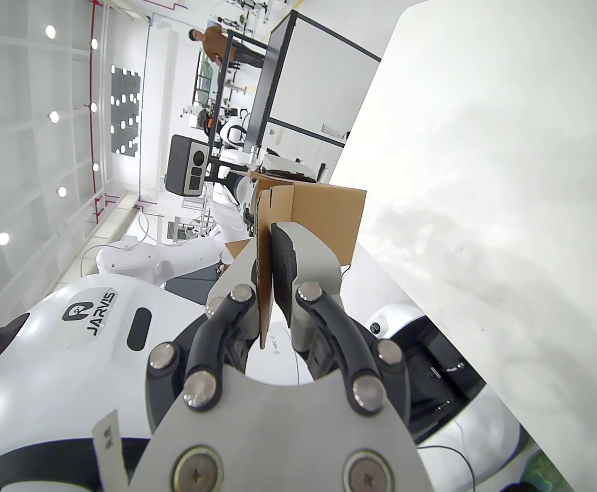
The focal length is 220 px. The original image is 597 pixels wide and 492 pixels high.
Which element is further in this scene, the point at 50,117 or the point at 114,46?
the point at 114,46

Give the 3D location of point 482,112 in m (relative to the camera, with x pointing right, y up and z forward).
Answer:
(0.335, 0.223, 0.364)

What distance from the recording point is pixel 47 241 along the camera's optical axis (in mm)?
4289

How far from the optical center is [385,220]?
0.541 m

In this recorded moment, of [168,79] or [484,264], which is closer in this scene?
[484,264]

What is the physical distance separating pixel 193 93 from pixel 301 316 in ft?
23.376

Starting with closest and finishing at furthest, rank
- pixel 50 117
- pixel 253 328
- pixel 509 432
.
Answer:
pixel 253 328 < pixel 509 432 < pixel 50 117

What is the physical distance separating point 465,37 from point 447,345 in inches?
35.15

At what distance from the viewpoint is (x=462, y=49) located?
0.403 metres

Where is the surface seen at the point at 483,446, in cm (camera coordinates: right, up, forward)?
(53.0, -56.9, 54.0)

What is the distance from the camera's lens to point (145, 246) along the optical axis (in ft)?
1.673

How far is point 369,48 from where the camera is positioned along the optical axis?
182.8cm

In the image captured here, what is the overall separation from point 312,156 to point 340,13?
2.644 meters

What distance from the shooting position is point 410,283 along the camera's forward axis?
0.454 metres

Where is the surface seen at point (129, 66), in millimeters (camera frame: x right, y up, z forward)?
(-4060, 4362, 5258)

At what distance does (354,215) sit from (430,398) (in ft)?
2.989

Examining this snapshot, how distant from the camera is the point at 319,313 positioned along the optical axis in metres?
0.079

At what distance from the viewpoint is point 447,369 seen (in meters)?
0.752

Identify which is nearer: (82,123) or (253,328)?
(253,328)

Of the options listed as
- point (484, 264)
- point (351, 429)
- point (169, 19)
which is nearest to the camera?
point (351, 429)

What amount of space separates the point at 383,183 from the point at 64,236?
22.310ft

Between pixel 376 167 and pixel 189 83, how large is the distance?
6.866 m

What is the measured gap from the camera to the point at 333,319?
7.7cm
